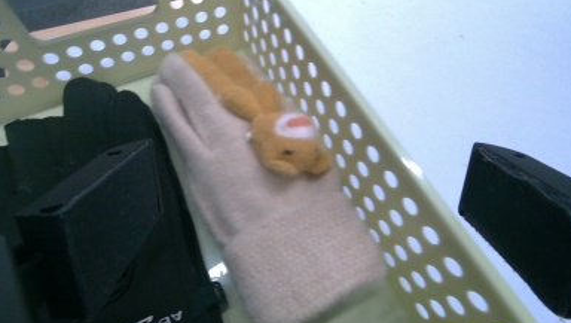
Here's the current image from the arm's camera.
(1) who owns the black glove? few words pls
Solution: Can't tell from the photo
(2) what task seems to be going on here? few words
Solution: Picking or placing items in a basket
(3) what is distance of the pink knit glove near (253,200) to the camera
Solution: 17.2 centimeters.
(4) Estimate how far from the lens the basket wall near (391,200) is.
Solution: 15.6 centimeters.
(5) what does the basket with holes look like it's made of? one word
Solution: Plastic
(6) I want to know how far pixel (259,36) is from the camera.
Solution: 23.4 centimeters.
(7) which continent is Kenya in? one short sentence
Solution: Kenya is in Africa.
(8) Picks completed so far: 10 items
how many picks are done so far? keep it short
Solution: 10 items
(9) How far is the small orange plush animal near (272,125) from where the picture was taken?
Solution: 17.5 centimeters.
